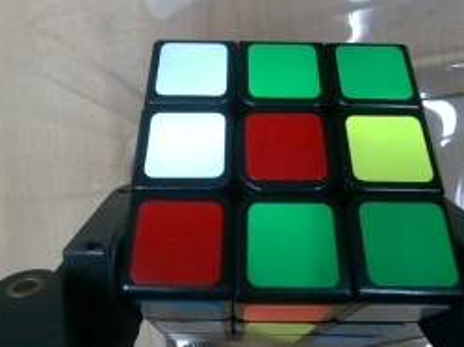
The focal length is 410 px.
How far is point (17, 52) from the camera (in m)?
0.170
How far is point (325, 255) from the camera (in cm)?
7.1
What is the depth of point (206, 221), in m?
0.075
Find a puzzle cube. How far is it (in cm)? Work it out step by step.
Position in the image: (288, 167)
Endpoints: (132, 188), (440, 195)
Span in the image = sqrt((440 - 132)^2 + (195 - 188)^2) = 308 px
Actual span: about 5.9 cm
Distance from the camera = focal length * actual span / span in the image = 410 * 5.9 / 308 = 7.9 cm
